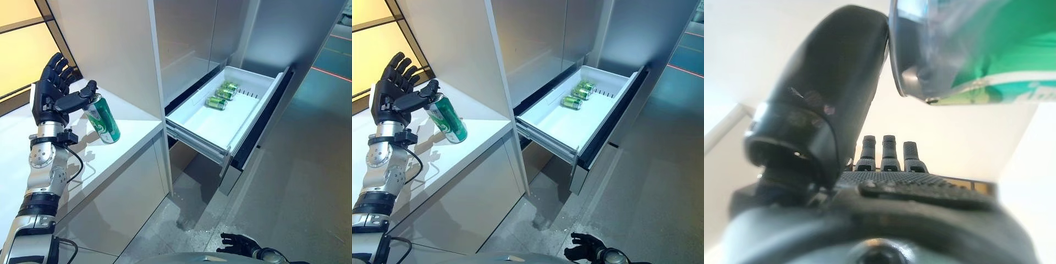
does the point at (889, 130) exceed 10in in distance from the camera
yes

Let me know whether the point at (885, 130) is farther from the camera than 7in.
yes

Where along the depth axis is the point at (813, 23), counting from the camera?
Its depth is about 10.8in.

